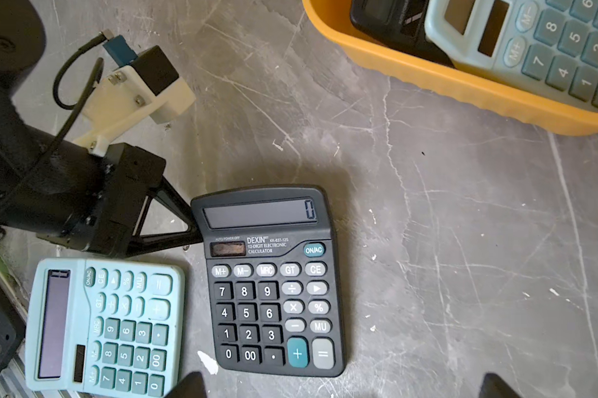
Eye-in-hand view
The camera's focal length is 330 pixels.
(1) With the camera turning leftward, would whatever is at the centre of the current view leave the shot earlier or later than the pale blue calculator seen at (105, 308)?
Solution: earlier
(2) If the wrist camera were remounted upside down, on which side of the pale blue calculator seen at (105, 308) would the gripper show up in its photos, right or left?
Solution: left
